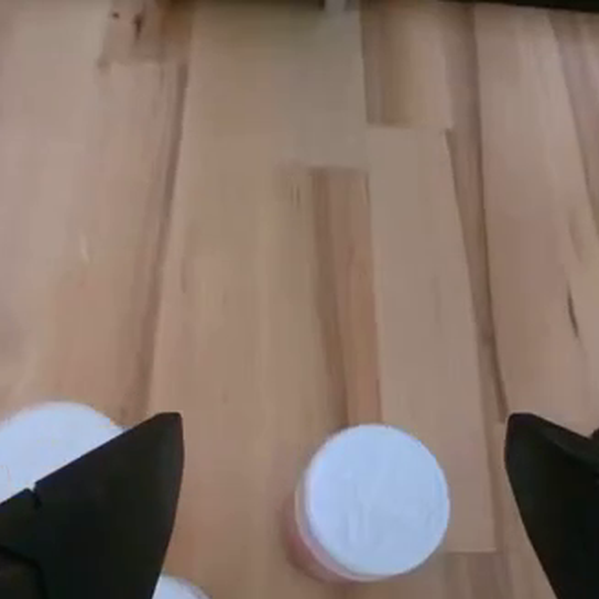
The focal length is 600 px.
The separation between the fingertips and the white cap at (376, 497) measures 0.05m.
